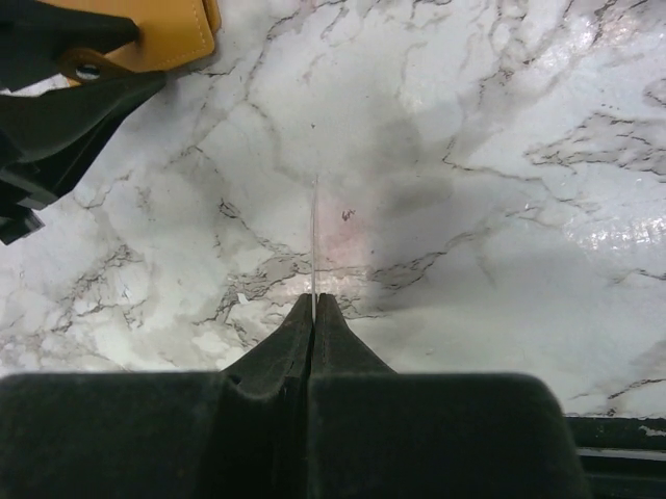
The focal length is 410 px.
depth from camera for the surface at (87, 340)
Give it in cm. Number only. 30.2
Which is at less depth: the surface at (184, 181) or the surface at (87, 102)? surface at (87, 102)
How far is the surface at (293, 182) located from the surface at (225, 239) (cm)? Number only. 5.6
Can you tell me whether the surface at (557, 174) or the surface at (293, 182) is closer to the camera? surface at (557, 174)
Depth to the surface at (225, 239), please. Give it in cm. Number only. 22.7
